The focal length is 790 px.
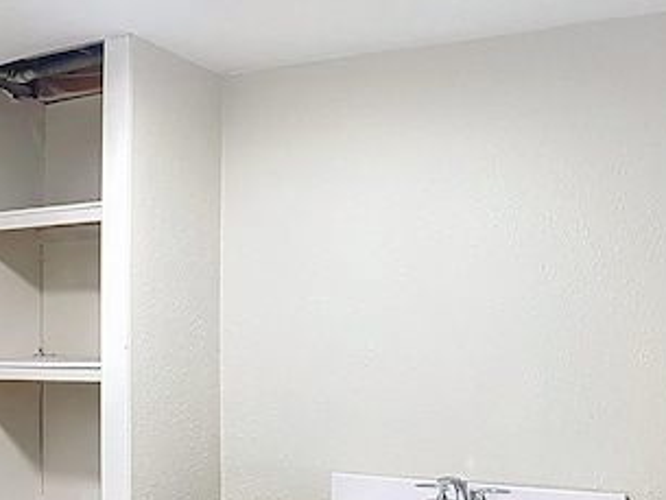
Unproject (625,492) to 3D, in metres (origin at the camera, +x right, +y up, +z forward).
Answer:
(0.75, -0.62, 1.91)

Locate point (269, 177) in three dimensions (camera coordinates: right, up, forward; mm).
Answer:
(-186, 215, 2508)

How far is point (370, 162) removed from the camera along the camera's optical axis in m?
2.35

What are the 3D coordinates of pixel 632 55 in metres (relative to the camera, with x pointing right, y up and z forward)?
(0.77, 0.50, 2.03)

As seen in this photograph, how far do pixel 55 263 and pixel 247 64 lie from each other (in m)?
1.03

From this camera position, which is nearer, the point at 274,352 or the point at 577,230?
the point at 577,230

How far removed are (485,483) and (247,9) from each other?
139cm

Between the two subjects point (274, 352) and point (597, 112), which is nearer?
point (597, 112)

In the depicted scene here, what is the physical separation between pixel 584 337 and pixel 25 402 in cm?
194

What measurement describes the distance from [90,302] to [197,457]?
2.46ft

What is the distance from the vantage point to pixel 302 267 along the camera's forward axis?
242cm

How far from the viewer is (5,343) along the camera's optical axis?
2.79 metres

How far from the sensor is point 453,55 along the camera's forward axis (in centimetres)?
226

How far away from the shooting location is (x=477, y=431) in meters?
2.12

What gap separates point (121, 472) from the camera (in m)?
2.17

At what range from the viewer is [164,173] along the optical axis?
2370 mm

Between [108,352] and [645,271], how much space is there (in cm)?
145

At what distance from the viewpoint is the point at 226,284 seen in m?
2.53

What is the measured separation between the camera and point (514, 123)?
7.08 ft

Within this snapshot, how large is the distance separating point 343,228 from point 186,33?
26.6 inches
